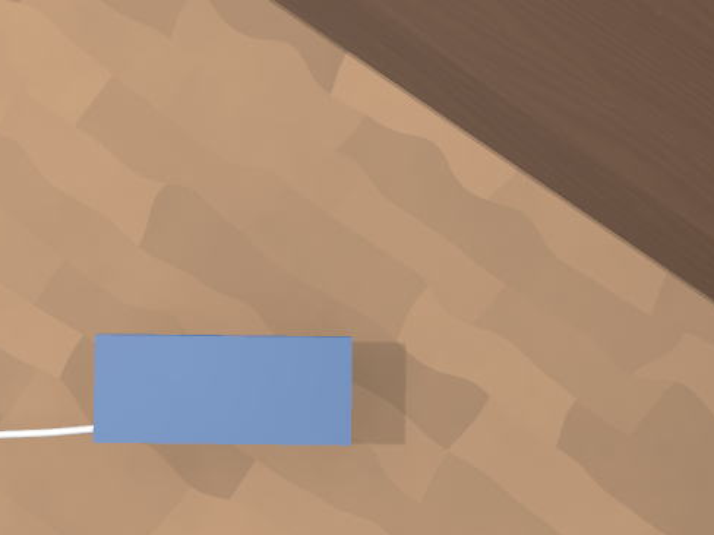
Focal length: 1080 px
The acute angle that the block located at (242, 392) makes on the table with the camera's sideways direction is 1°.
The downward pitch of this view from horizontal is 84°.
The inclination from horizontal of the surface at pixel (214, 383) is 0°.
